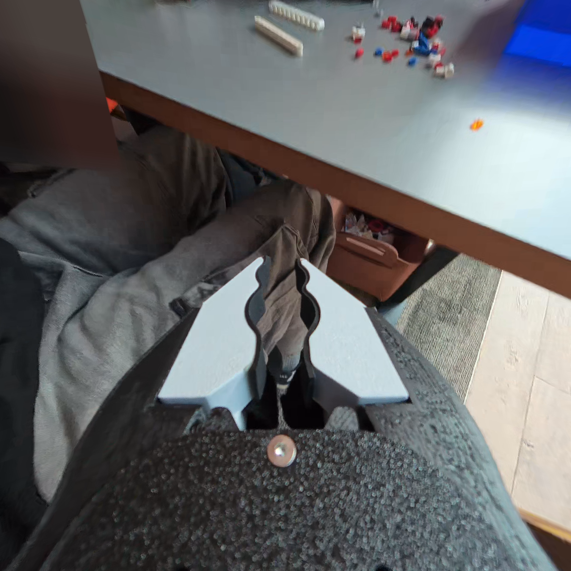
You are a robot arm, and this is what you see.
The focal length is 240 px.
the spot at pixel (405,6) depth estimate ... 30.4 centimeters
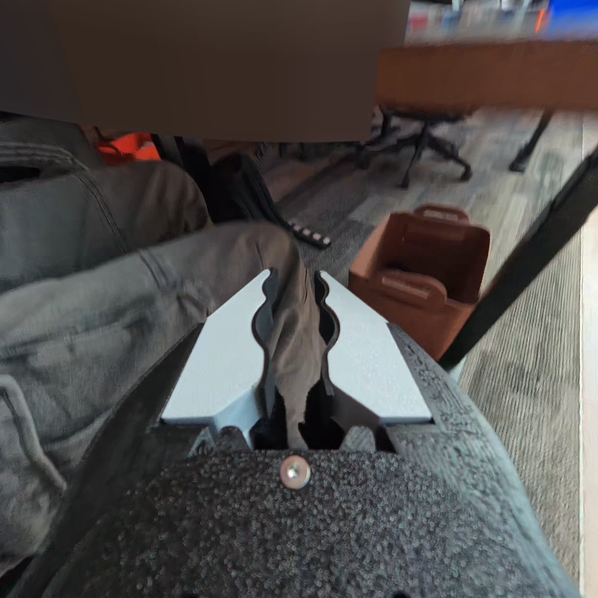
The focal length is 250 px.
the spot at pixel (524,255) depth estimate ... 46.0 centimeters
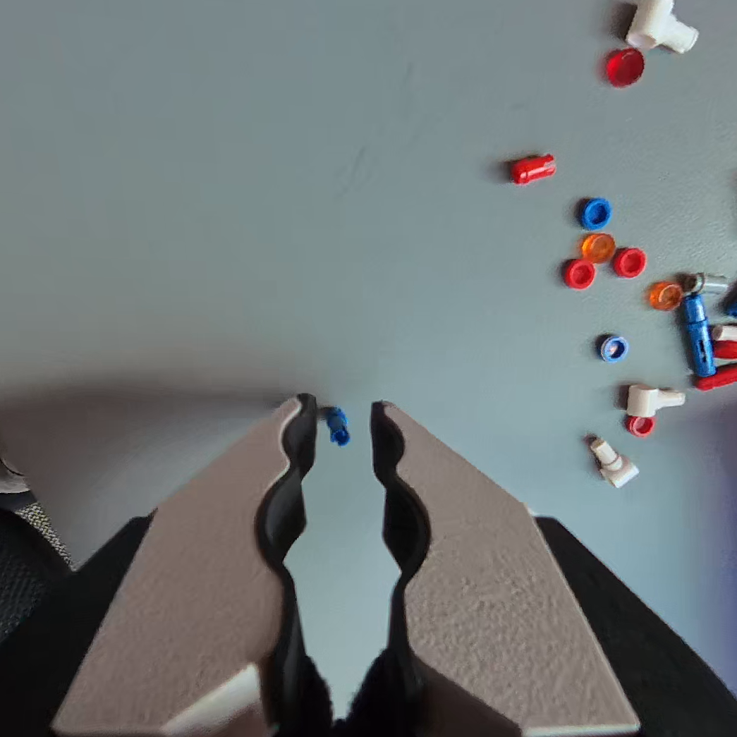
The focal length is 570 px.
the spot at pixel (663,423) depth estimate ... 17.7 centimeters
